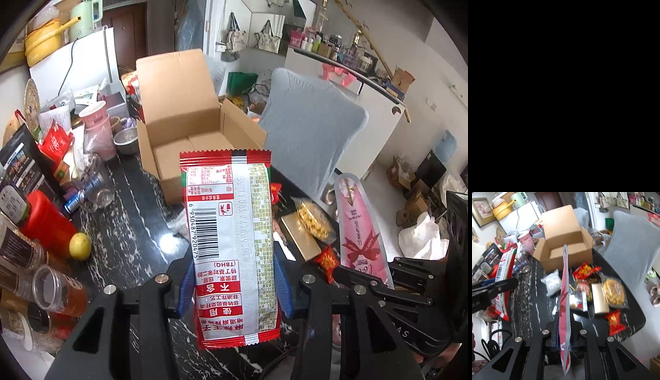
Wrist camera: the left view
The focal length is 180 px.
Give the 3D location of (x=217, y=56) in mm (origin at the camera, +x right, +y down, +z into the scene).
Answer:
(-176, -1588, 1551)

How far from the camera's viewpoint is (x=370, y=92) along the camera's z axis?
904 mm

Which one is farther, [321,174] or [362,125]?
[321,174]

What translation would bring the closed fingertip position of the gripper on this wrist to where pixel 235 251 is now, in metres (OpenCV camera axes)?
(0.001, -0.004, -0.032)

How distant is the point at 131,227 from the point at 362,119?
2.562ft

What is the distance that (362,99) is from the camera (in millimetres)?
996

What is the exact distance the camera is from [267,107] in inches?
28.38

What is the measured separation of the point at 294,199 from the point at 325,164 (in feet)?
1.326

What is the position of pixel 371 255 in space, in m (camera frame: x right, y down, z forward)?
(0.123, 0.051, 0.119)

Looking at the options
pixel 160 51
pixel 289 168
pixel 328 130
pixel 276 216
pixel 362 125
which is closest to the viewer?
pixel 276 216

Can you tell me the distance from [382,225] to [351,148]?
0.803 meters

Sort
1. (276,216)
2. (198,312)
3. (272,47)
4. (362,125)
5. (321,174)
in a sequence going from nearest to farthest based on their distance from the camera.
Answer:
(198,312), (276,216), (362,125), (321,174), (272,47)

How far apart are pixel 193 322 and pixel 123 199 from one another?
31.5cm

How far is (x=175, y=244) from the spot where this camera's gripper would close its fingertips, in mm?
237

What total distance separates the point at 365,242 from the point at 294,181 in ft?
2.074

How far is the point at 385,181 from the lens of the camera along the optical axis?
5.506 feet

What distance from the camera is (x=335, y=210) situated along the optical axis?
1.328 m

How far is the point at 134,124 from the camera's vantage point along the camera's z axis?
1.664 feet

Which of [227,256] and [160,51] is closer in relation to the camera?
[227,256]

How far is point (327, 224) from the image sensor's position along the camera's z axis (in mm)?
346

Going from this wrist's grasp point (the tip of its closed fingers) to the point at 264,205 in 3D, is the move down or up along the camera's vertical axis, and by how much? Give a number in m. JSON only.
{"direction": "up", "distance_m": 0.030}

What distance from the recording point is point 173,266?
88mm

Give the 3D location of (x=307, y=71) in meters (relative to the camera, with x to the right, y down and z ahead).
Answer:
(0.665, -1.128, 1.215)

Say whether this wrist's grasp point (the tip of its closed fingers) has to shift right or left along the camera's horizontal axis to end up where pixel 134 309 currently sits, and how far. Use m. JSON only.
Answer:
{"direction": "left", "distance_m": 0.045}

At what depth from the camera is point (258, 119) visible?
152.8 cm

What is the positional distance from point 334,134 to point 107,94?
0.843 meters

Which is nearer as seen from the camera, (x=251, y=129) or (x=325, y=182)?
(x=251, y=129)
